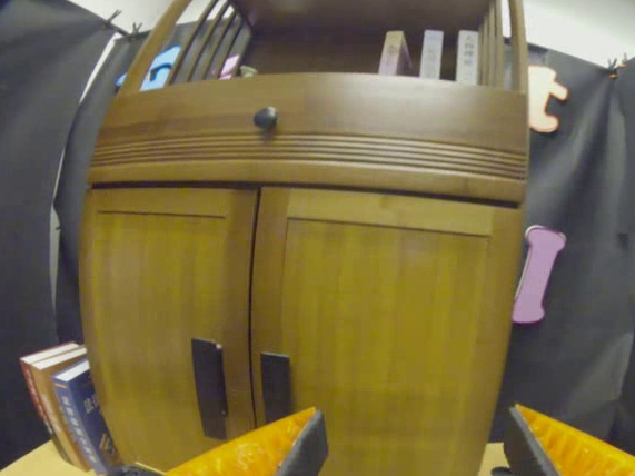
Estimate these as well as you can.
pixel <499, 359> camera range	32.5 cm.
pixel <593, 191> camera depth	84.1 cm.
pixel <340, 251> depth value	36.7 cm.
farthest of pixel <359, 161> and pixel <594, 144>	Pixel <594, 144>.
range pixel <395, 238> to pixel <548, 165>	81.9 cm.
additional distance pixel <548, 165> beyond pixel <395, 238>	51.3 cm.
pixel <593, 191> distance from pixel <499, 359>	88.2 cm.
